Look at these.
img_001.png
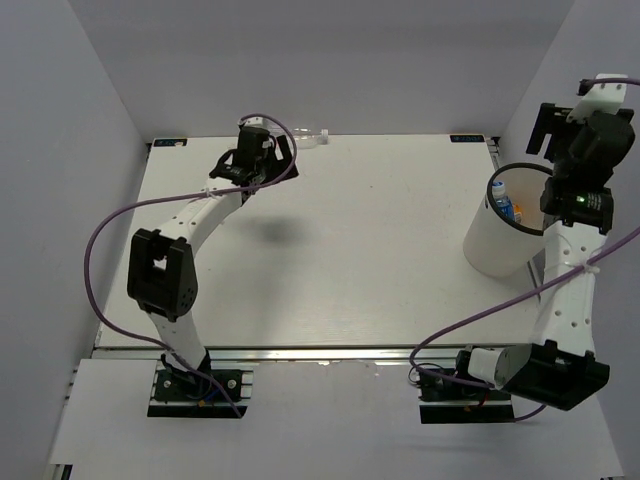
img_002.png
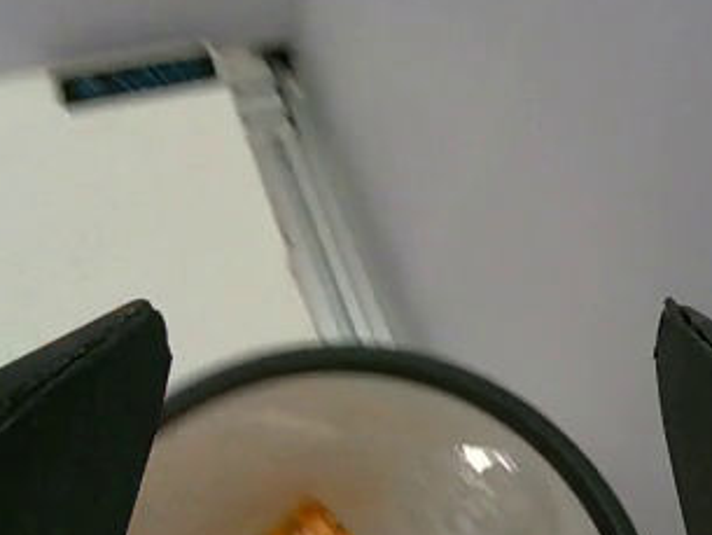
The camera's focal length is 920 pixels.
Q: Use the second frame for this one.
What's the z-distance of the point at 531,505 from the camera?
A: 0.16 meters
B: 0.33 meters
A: B
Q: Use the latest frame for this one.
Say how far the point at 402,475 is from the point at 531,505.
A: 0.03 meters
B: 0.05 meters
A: B
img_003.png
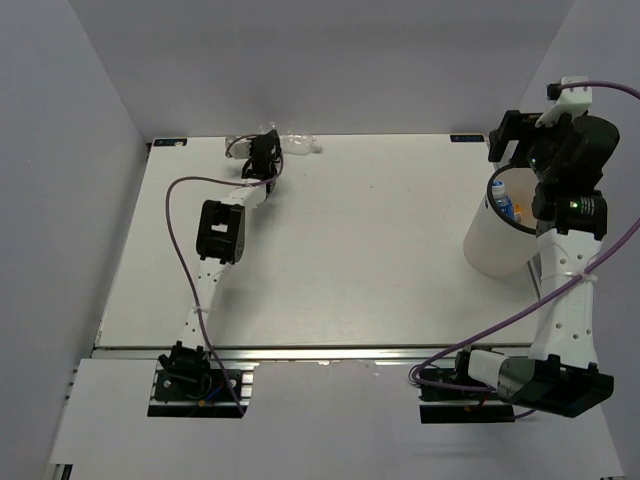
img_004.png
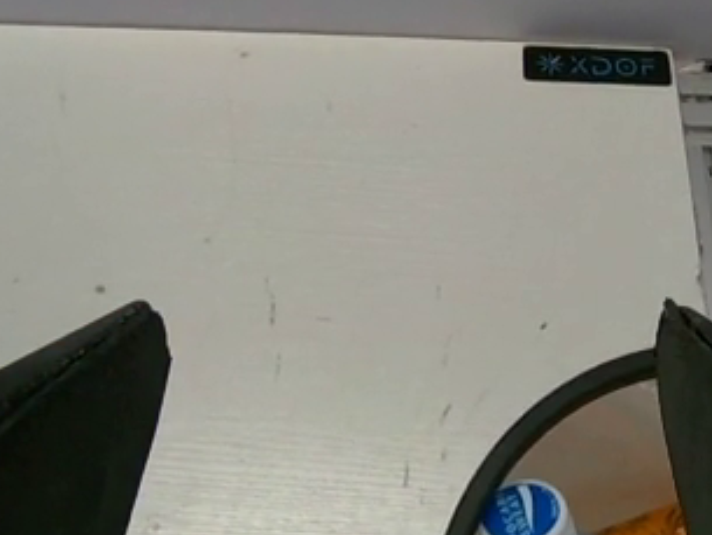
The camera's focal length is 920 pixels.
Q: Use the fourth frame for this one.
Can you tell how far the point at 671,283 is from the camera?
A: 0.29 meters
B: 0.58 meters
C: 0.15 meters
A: B
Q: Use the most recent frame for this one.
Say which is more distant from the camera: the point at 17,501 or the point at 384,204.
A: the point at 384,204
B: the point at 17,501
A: A
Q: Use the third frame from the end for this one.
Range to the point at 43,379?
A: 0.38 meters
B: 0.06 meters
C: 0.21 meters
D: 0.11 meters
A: D
